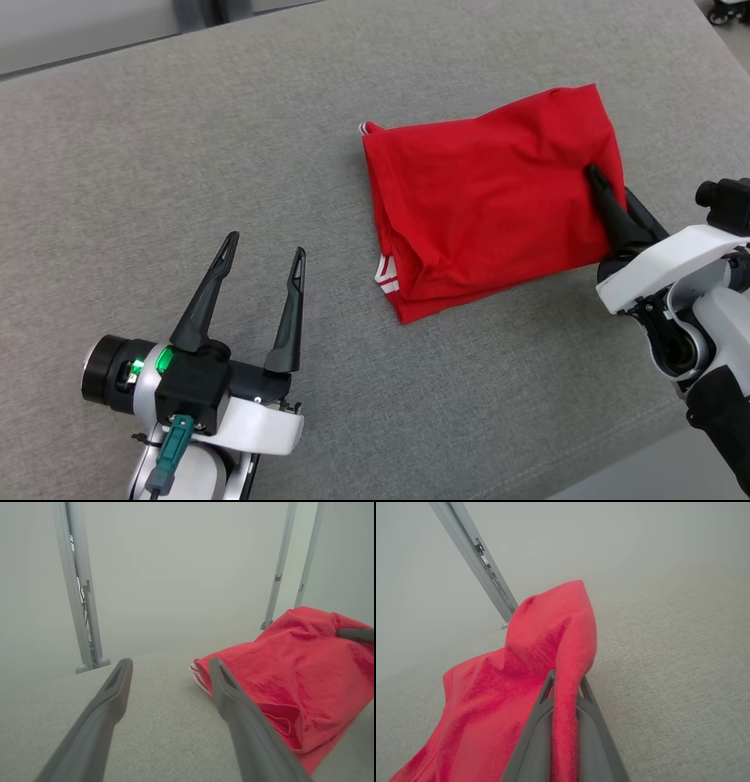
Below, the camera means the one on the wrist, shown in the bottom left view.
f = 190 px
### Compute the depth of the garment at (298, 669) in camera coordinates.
24.0cm

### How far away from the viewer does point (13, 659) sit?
47.8cm

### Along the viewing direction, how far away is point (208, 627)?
92.0cm

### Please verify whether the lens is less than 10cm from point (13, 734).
No

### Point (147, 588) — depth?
67.5cm

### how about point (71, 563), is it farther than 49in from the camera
No

